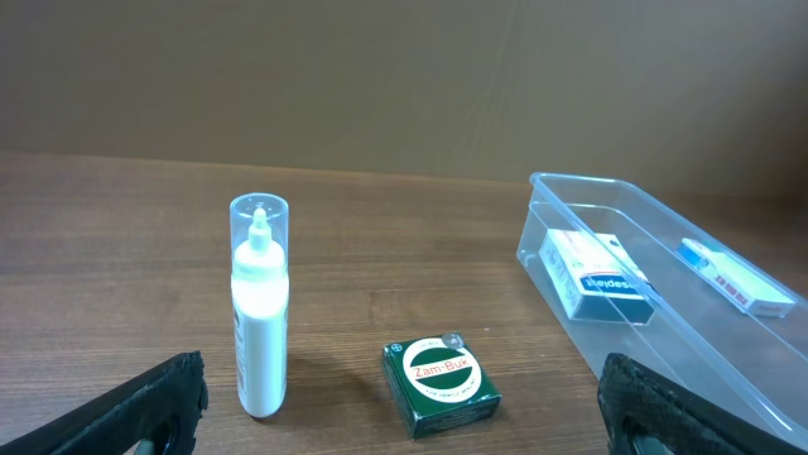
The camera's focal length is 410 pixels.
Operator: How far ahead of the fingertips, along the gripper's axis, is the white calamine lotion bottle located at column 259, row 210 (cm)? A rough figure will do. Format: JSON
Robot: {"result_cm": 12}
